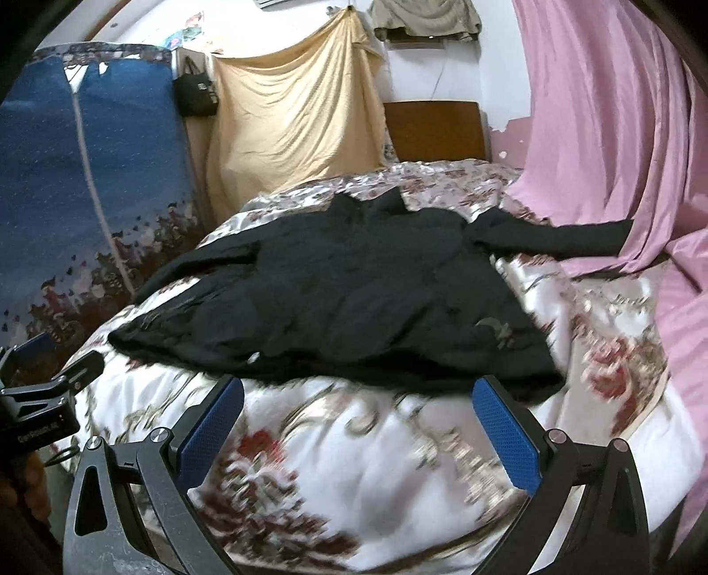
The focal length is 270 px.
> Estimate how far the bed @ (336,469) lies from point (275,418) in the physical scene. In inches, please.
About 2.5 inches apart.
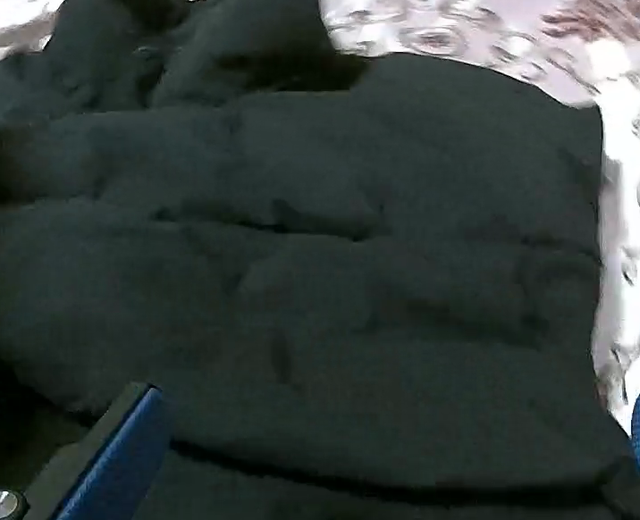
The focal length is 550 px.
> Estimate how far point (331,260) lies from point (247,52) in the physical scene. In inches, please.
About 7.1 inches apart.
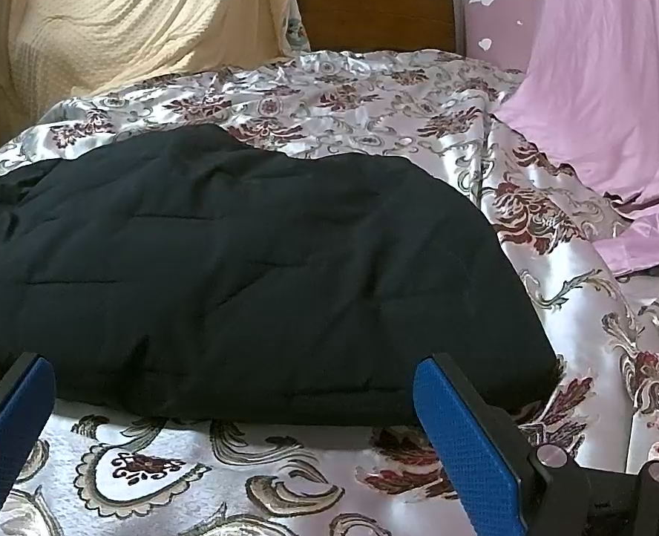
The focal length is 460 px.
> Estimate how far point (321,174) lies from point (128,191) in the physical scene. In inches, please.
About 6.3 inches apart.
